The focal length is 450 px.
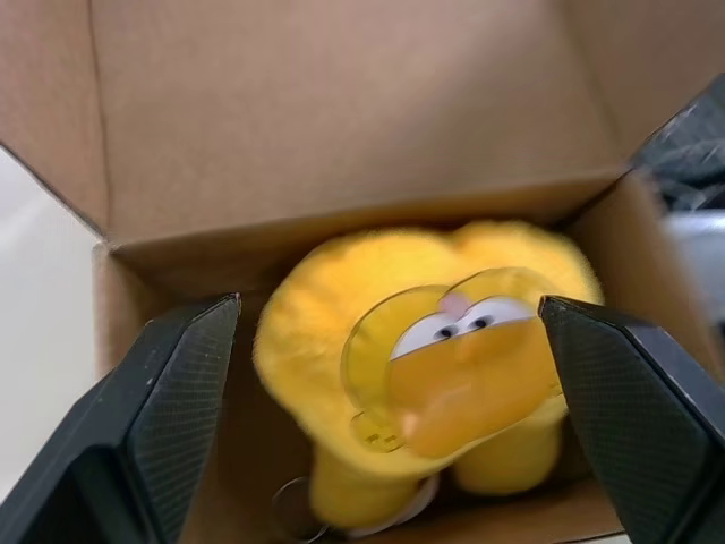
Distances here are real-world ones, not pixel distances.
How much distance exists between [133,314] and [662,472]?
12.0 centimetres

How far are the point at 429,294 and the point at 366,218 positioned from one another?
1.25 inches

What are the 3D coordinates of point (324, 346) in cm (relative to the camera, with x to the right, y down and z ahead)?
(-1.0, 1.9, 11.7)

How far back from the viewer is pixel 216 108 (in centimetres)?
13.8

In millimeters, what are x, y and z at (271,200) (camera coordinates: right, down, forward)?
(-26, -21, 129)

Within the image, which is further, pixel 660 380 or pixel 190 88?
pixel 190 88

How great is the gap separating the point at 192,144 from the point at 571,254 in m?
0.119

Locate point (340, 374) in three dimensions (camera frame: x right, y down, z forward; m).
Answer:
(-0.006, 0.026, 0.116)

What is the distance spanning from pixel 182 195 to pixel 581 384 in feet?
0.368

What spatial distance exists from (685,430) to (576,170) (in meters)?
0.097

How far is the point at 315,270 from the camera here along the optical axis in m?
0.122

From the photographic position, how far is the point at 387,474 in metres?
0.118

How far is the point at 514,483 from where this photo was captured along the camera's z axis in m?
0.144

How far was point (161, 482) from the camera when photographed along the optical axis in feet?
0.203

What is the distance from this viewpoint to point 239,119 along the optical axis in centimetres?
13.7

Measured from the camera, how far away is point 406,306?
0.118 meters

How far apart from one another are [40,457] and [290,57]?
13.0 cm

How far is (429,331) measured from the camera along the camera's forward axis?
0.116 m

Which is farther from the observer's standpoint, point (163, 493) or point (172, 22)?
point (172, 22)

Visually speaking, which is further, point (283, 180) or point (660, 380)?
point (283, 180)

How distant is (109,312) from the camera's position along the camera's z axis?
11.1 cm
